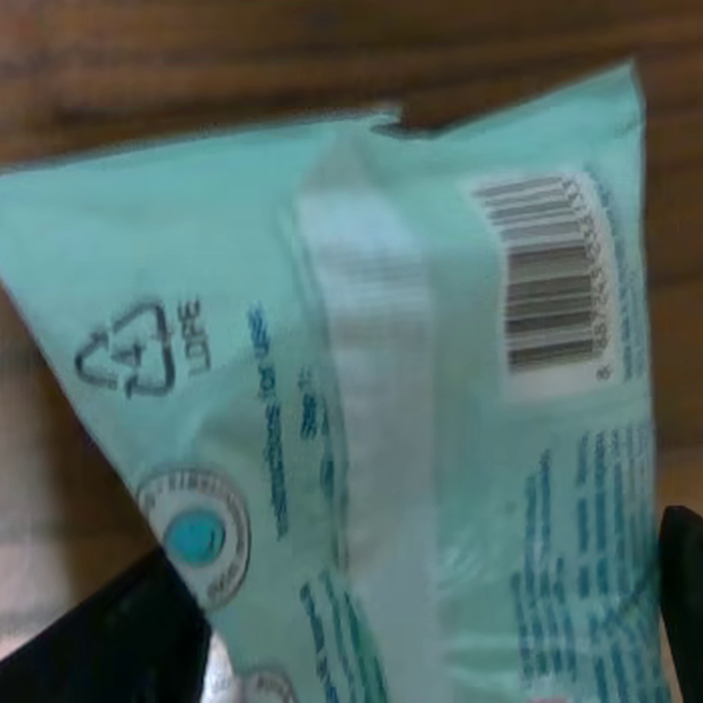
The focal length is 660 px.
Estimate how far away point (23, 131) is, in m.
0.084
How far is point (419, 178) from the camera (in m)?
0.083
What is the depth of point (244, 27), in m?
0.088
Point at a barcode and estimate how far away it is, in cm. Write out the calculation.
Location: (538, 208)
Opposite edges: (532, 177), (570, 362)
Apparent span = √((570 - 532)² + (362 - 177)²) = 189 px
True span ≈ 2.4 cm
Distance from the camera = focal length · true span / apparent span = 660 · 2.4 / 189 = 8.4 cm
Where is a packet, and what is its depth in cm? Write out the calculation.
Location: (329, 301)
Opposite edges: (77, 407), (647, 383)
Apparent span = √((647 - 77)² + (407 - 383)²) = 571 px
True span ≈ 6.9 cm
Distance from the camera = focal length · true span / apparent span = 660 · 6.9 / 571 = 8.0 cm
